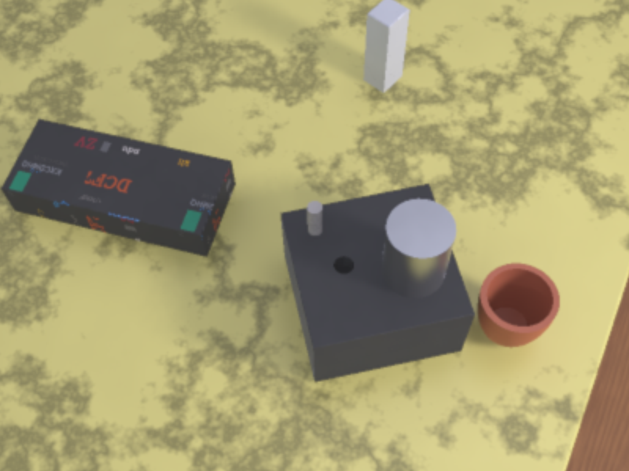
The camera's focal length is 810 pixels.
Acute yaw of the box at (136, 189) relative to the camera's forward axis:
73°
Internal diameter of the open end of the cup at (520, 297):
4.1 centimetres
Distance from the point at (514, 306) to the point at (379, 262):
10.7 centimetres
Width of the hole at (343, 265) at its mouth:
1.3 centimetres
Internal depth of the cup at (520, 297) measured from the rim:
4.0 centimetres
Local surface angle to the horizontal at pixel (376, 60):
90°
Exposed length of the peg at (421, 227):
4.9 centimetres
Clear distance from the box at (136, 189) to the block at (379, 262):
5.3 centimetres
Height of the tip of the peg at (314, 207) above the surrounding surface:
2.6 centimetres
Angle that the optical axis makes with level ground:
58°
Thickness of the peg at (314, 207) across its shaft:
0.9 centimetres
